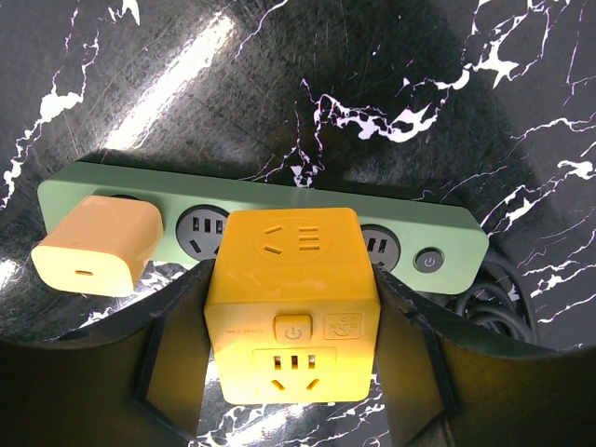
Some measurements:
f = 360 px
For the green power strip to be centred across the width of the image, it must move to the left.
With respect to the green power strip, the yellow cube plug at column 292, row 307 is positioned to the left in the frame.
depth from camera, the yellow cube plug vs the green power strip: closer
